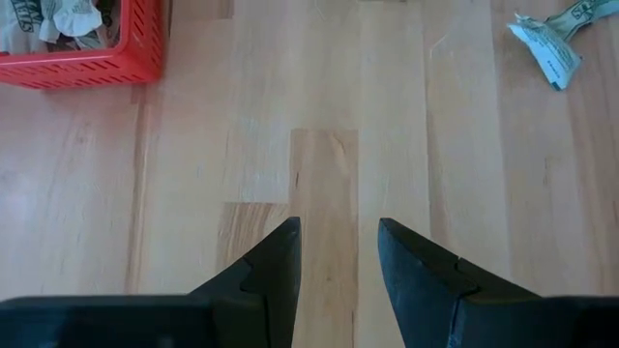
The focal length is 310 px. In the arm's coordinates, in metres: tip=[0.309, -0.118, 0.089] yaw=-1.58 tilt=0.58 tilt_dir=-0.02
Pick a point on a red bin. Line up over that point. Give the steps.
Red bin: pixel (130, 63)
Where the gripper would land: (328, 239)
Offset right in the image ~ -0.111 m
Offset up in the image ~ 0.094 m
Image right, in the arm's axes = (cos(yaw), sin(yaw)) = (cos(-1.58), sin(-1.58)) = (-0.009, -1.000)
Image up, in the arm's axes = (-sin(yaw), cos(yaw)) = (1.000, -0.009)
Move = offset right * image right + offset up * image up = -0.111 * (-0.009, -1.000) + 0.094 * (1.000, -0.009) = (0.095, 0.110) m
New position = tip + move = (0.309, -0.118) + (0.095, 0.110) = (0.404, -0.008) m
Distance to move = sqrt(0.095**2 + 0.110**2) = 0.145 m
Already lined up (within 0.02 m)? 0.145 >= 0.02, so no
